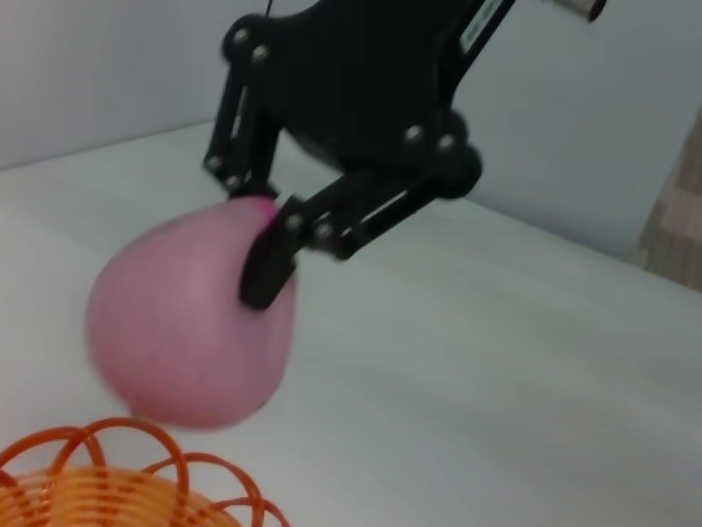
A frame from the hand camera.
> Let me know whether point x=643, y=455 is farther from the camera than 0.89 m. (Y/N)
N.
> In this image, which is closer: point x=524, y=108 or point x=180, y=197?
Point x=180, y=197.
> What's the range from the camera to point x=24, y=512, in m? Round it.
0.30 m.
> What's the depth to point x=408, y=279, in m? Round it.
0.65 m.
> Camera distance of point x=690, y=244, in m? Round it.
2.77 m.
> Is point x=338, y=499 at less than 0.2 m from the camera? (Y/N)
N.
